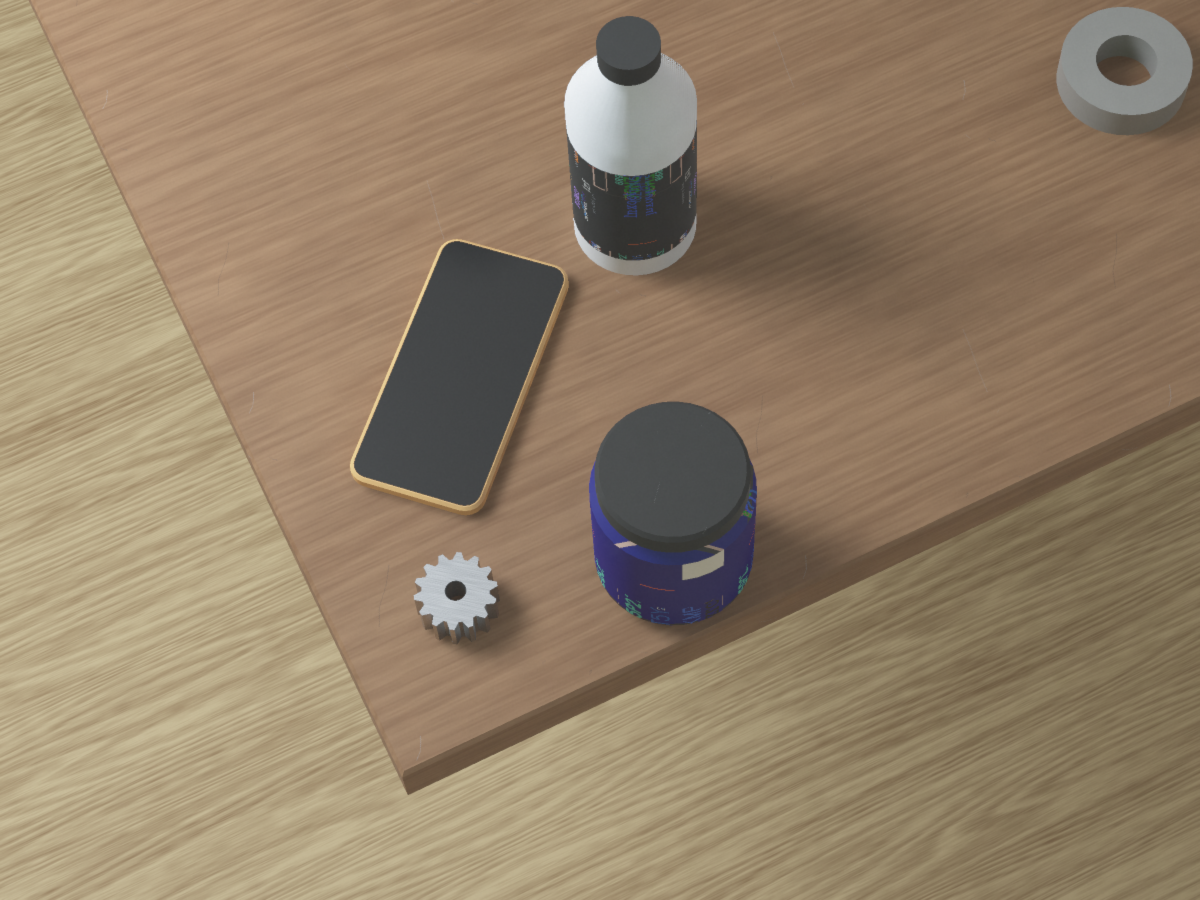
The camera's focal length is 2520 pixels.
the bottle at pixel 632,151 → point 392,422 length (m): 0.2
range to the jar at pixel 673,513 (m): 1.1
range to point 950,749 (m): 1.9
